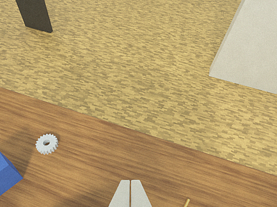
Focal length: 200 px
Looking down the gripper's axis, the fingertips are behind the gear at pixel 49,147 by 0.145 m.
The lateral shift required before the jaws line up with the gear at pixel 49,147 is 0.118 m to the left.
